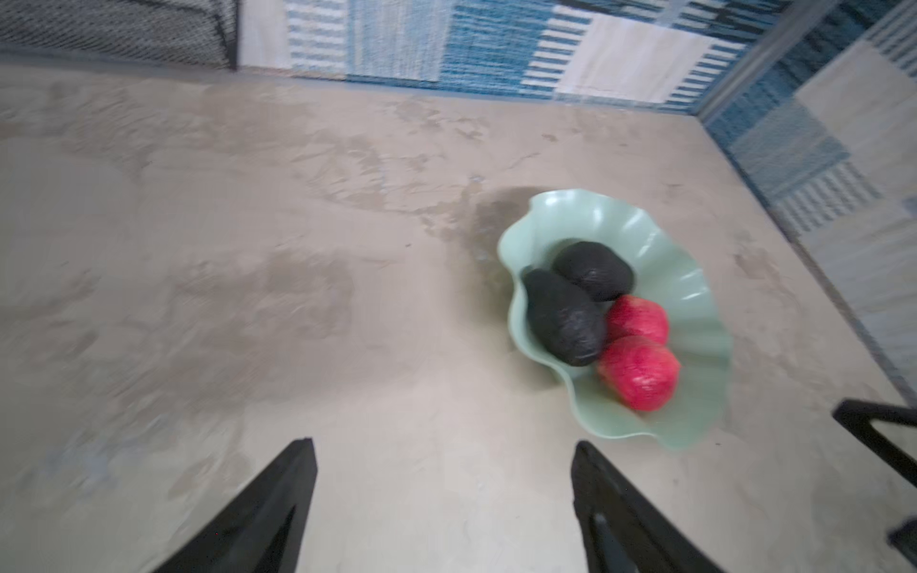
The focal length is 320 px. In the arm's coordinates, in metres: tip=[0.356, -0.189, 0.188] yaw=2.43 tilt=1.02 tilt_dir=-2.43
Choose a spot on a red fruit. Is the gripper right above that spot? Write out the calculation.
Red fruit: at (638, 366)
Where the gripper would land: (381, 475)
Error right in the image: about 0.191 m
Error up in the image: about 0.070 m
Image right, in the arm's axes = (cos(yaw), sin(yaw)) = (cos(2.43), sin(2.43)) = (-0.757, 0.653)
Image up, in the arm's axes = (-sin(yaw), cos(yaw)) = (-0.653, -0.757)
Move = error right * image right + error up * image up = 0.191 * (-0.757, 0.653) + 0.070 * (-0.653, -0.757) = (-0.190, 0.072) m
Goal = tip + move = (0.356, -0.189) + (-0.190, 0.072) = (0.166, -0.117) m
Distance to move = sqrt((-0.190)^2 + 0.072^2) = 0.203 m
Lined up (within 0.02 m)? 0.203 >= 0.02, so no
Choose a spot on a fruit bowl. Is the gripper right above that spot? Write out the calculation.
Fruit bowl: at (568, 216)
Where the gripper would land: (381, 475)
Error right in the image: about 0.164 m
Error up in the image: about 0.214 m
Image right, in the arm's axes = (cos(yaw), sin(yaw)) = (cos(2.43), sin(2.43)) = (-0.757, 0.653)
Image up, in the arm's axes = (-sin(yaw), cos(yaw)) = (-0.653, -0.757)
Move = error right * image right + error up * image up = 0.164 * (-0.757, 0.653) + 0.214 * (-0.653, -0.757) = (-0.264, -0.055) m
Goal = tip + move = (0.356, -0.189) + (-0.264, -0.055) = (0.092, -0.244) m
Distance to move = sqrt((-0.264)^2 + (-0.055)^2) = 0.270 m
Lined up (within 0.02 m)? 0.270 >= 0.02, so no
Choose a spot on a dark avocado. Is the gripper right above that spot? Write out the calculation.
Dark avocado: at (587, 263)
Where the gripper would land: (381, 475)
Error right in the image: about 0.177 m
Error up in the image: about 0.166 m
Image right, in the arm's axes = (cos(yaw), sin(yaw)) = (cos(2.43), sin(2.43)) = (-0.757, 0.653)
Image up, in the arm's axes = (-sin(yaw), cos(yaw)) = (-0.653, -0.757)
Move = error right * image right + error up * image up = 0.177 * (-0.757, 0.653) + 0.166 * (-0.653, -0.757) = (-0.242, -0.010) m
Goal = tip + move = (0.356, -0.189) + (-0.242, -0.010) = (0.114, -0.199) m
Distance to move = sqrt((-0.242)^2 + (-0.010)^2) = 0.242 m
Lined up (within 0.02 m)? 0.242 >= 0.02, so no
